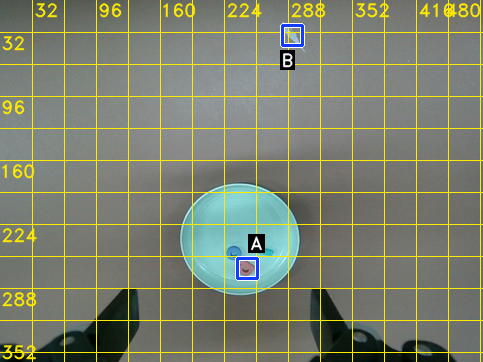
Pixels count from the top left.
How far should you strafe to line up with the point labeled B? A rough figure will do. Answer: Right by 0.08 meters
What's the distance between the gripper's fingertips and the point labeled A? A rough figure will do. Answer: Roughly 0.36 meters
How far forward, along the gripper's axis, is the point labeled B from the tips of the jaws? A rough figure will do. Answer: Roughly 0.30 meters
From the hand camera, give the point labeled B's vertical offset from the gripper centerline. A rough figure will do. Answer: Up by 0.26 meters
